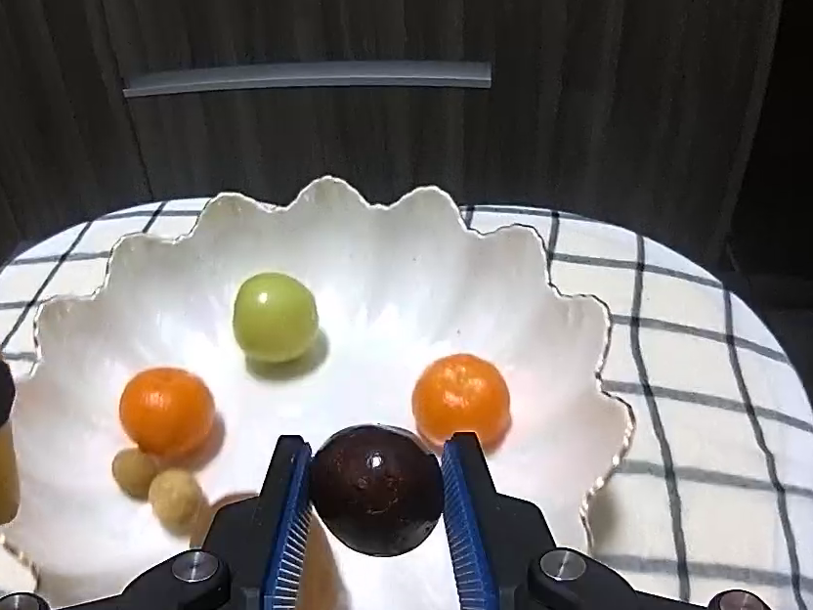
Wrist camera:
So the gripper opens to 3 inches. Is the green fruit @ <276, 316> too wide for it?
no
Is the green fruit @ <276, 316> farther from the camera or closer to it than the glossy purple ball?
farther
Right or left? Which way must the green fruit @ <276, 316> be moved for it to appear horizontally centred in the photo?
right
